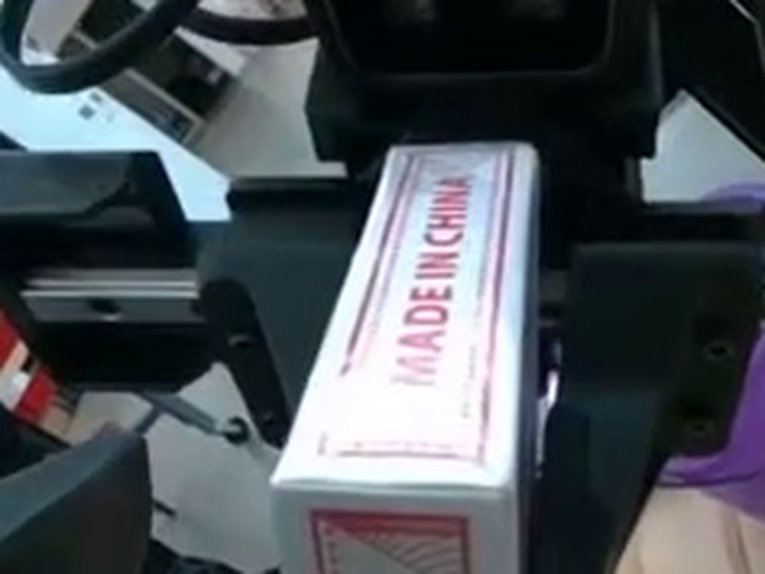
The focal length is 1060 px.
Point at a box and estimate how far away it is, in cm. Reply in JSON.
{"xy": [416, 426], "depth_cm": 8.4}
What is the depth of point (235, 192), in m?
0.179
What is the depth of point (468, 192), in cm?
12.1
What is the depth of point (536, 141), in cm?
17.8
